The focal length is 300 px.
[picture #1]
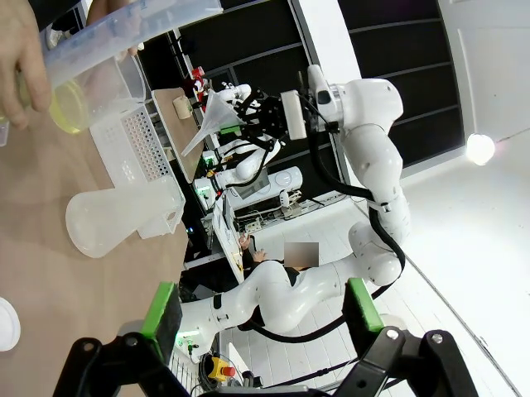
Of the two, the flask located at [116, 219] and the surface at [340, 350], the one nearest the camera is the flask located at [116, 219].
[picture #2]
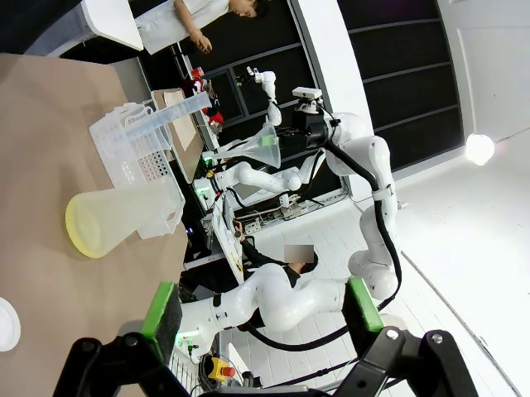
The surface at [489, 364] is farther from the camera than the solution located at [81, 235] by 1.4 m.
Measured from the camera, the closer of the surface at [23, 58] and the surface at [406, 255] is the surface at [23, 58].
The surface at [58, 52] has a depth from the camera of 0.8 m.
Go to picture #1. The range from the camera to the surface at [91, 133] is 0.5 m.
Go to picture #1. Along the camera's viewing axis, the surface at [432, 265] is 3.2 m out.
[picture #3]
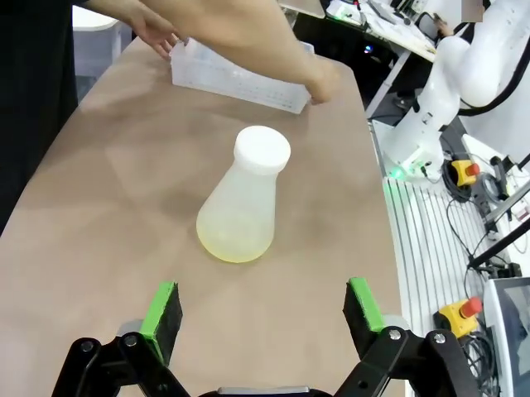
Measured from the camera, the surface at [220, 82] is 0.5 m away.
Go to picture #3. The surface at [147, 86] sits 0.5 m from the camera.
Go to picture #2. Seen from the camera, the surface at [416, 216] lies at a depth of 4.1 m.
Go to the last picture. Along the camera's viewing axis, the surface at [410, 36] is 1.7 m out.
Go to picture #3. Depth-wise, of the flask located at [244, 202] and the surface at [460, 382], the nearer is the surface at [460, 382].
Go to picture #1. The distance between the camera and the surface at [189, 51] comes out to 3.6 m.
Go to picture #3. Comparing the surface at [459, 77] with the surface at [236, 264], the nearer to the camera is the surface at [236, 264].
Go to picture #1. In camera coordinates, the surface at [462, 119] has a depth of 4.8 m.
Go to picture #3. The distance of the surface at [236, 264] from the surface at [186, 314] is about 0.1 m.
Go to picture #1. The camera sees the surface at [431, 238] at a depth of 3.5 m.
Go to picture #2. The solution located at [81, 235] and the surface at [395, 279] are 0.7 m apart.
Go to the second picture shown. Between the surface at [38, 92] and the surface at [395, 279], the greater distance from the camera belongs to the surface at [395, 279].
